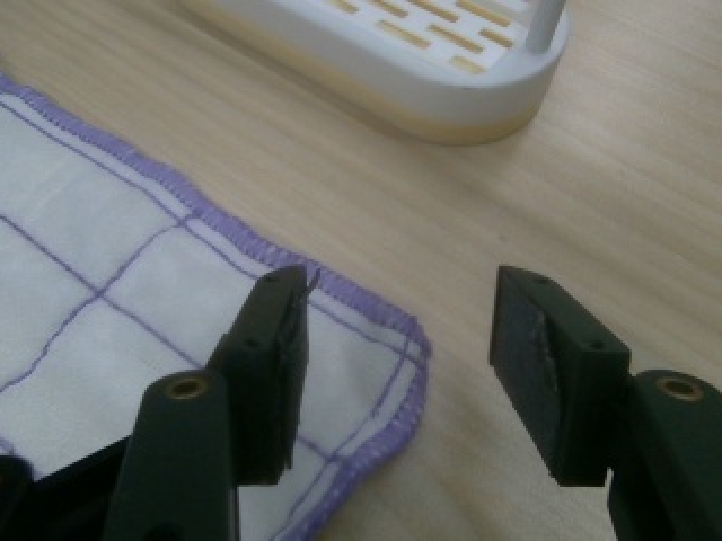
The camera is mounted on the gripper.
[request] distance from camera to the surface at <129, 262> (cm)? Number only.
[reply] 14.6
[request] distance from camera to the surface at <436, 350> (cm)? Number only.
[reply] 13.4
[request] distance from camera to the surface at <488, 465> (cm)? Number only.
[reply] 12.0
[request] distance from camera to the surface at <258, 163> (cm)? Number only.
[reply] 16.2
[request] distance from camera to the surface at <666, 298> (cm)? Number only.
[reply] 14.0
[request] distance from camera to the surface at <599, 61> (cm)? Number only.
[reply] 18.3
